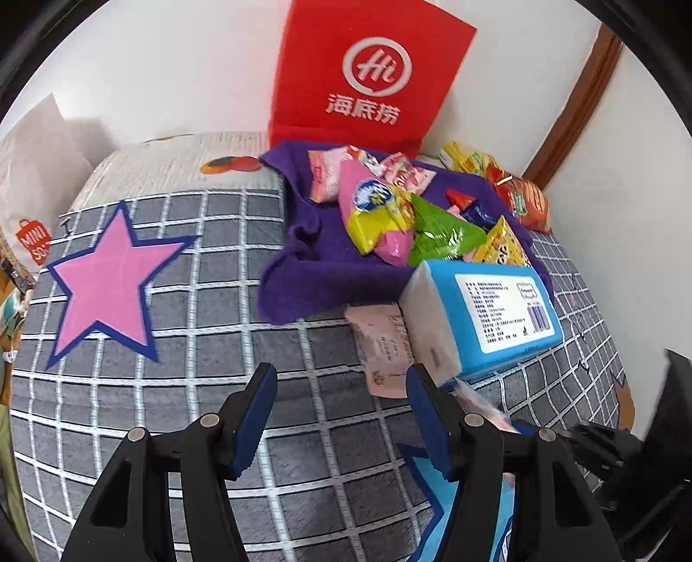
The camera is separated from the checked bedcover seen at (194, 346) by 169 mm.
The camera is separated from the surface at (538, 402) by 212 mm.
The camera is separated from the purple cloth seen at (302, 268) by 185 mm.
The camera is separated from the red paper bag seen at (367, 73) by 231 mm.
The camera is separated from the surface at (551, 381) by 231 mm.
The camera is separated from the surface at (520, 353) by 174 mm.
